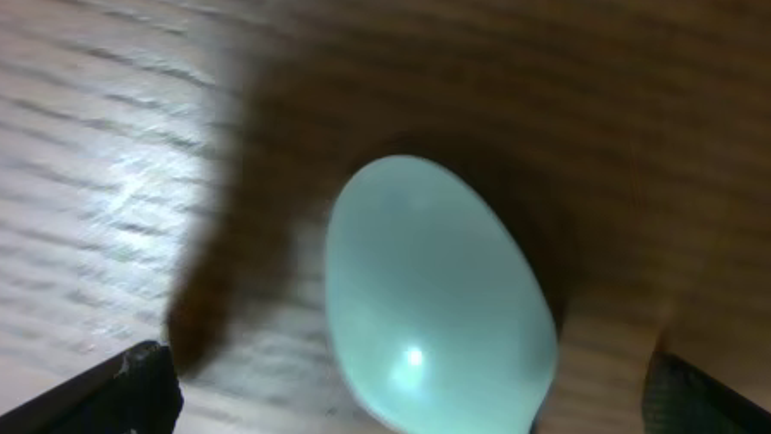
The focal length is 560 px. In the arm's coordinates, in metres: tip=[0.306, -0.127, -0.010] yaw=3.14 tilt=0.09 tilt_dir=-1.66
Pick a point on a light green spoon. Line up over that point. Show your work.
Light green spoon: at (439, 321)
Where the gripper would land: (401, 395)
Error right in the image ≈ 0.006 m
Error up in the image ≈ 0.017 m
Image right, in the arm's axes = (cos(yaw), sin(yaw)) = (cos(3.14), sin(3.14)) = (-1.000, 0.002)
Image up, in the arm's axes = (-sin(yaw), cos(yaw)) = (-0.002, -1.000)
Move = error right × image right + error up × image up = 0.006 × (-1.000, 0.002) + 0.017 × (-0.002, -1.000) = (-0.006, -0.017) m
Target = tip + move = (0.306, -0.127) + (-0.006, -0.017) = (0.300, -0.144) m
Distance to move = √((-0.006)² + (-0.017)²) = 0.018 m
Lined up before the move (within 0.02 m)? 0.018 < 0.02, so yes
